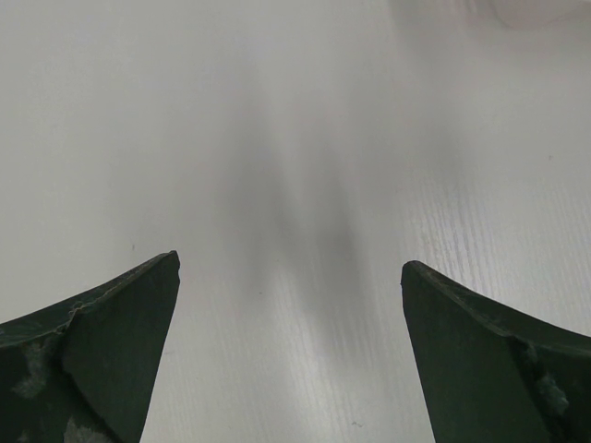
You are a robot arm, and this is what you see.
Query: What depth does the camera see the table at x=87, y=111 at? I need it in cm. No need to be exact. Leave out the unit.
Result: 28
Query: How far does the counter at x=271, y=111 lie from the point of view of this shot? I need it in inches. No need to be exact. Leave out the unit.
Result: 10
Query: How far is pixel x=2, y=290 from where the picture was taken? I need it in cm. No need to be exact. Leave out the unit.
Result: 28
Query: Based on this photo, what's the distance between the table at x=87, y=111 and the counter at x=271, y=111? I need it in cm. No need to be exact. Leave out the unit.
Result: 13
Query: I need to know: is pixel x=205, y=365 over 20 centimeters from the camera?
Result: yes
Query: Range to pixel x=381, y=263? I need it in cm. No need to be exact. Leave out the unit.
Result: 25
